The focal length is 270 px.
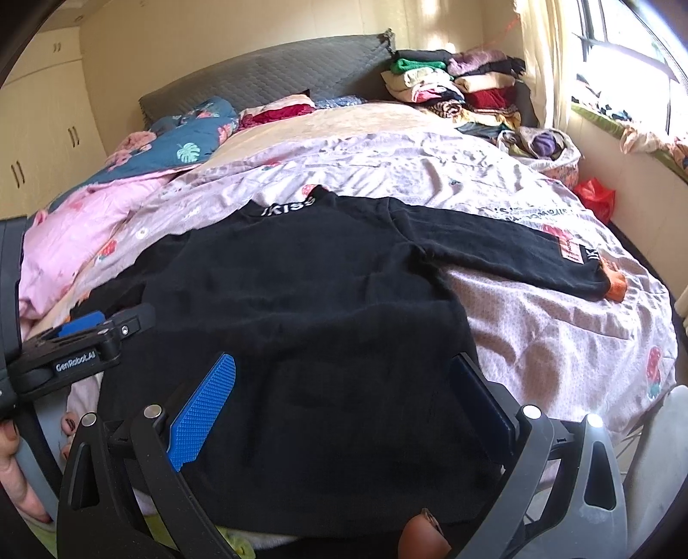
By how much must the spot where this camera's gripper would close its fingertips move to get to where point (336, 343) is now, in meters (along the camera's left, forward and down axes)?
(0.006, 0.102, 0.018)

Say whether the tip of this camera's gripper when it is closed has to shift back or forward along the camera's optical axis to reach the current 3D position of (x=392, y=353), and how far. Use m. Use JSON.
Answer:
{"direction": "forward", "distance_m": 0.090}

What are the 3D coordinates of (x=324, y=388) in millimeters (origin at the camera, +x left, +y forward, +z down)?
(15, 209, 89)

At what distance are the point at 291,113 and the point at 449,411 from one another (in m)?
1.80

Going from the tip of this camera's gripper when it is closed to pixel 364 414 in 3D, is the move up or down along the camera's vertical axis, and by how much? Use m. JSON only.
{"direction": "down", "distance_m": 0.068}

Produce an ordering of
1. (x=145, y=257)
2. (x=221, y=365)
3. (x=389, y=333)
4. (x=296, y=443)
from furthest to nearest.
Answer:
(x=145, y=257)
(x=389, y=333)
(x=296, y=443)
(x=221, y=365)

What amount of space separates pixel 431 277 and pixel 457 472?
0.643 feet

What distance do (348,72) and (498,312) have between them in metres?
2.08

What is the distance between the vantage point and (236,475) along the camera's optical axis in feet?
0.52

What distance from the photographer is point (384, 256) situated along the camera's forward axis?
31.5cm

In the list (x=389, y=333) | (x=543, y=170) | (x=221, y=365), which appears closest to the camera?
(x=221, y=365)

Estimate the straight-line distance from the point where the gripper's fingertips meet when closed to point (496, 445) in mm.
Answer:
84

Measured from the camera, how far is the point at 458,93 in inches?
48.41

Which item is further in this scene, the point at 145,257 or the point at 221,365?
the point at 145,257

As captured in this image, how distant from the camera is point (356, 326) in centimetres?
23.9

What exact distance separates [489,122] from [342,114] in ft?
3.18

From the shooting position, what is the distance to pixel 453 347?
20.9cm

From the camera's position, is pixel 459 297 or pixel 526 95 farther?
pixel 526 95

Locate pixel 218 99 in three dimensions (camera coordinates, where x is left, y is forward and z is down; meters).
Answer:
(0.882, 1.404, -1.305)

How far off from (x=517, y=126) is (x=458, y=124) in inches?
19.32

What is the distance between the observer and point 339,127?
3.255 feet

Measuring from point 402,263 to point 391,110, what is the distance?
1306 millimetres

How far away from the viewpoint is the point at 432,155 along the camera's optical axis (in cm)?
59.0

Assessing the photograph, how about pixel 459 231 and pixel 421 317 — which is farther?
pixel 459 231

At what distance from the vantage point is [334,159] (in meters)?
0.62

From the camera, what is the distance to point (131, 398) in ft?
0.67

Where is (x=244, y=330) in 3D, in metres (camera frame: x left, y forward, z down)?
(0.097, 0.248, 0.048)
